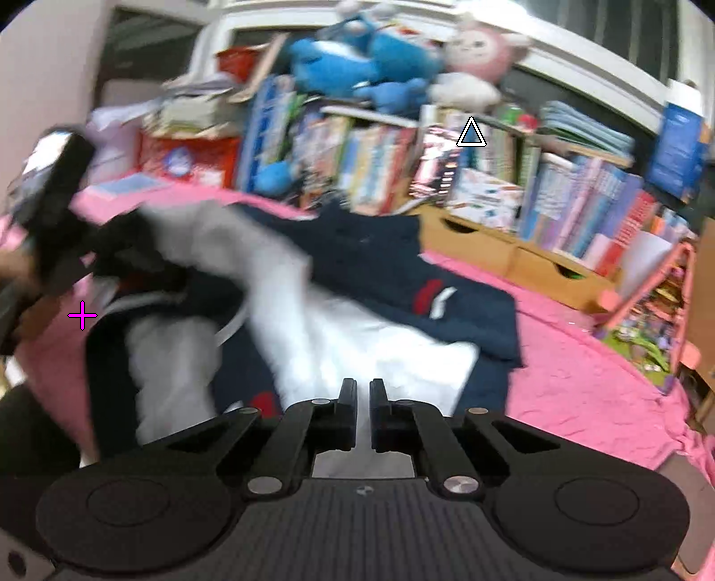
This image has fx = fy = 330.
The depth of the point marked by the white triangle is 0.587 m.
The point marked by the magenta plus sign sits 0.232 m from the camera.
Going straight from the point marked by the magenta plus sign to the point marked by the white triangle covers 0.698 m.
